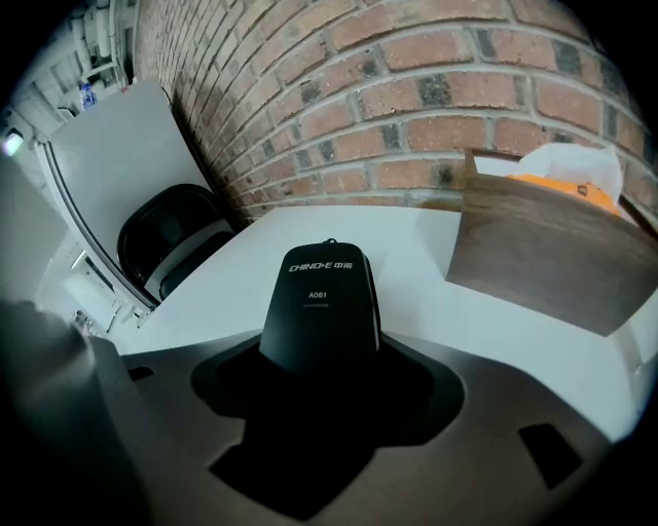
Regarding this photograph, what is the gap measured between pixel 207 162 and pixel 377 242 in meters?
0.854

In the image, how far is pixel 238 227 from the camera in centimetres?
63.6

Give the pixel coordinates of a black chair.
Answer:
(169, 247)

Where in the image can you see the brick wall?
[432, 94]

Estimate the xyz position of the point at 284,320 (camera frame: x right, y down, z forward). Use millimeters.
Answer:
(-25, 38, 88)

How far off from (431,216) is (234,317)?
31.8 centimetres

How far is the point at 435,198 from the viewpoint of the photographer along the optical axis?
21.2 cm

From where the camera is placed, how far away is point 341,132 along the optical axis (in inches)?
8.73

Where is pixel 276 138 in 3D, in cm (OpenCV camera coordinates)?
(-11.6, -27.6, 29.8)

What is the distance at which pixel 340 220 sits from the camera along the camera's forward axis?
28.3cm

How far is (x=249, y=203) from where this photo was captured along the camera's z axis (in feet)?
1.953

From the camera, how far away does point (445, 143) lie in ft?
0.495

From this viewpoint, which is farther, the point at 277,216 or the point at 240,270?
the point at 277,216

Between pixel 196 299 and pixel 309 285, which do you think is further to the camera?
pixel 196 299

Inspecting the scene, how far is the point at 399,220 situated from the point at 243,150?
0.485m

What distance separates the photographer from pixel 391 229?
21.4 cm

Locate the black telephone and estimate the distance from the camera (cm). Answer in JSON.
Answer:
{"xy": [318, 299], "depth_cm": 9.1}

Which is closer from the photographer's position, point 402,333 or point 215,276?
point 402,333

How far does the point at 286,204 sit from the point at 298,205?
56 mm

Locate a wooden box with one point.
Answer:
(544,257)

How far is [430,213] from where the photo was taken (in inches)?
8.35
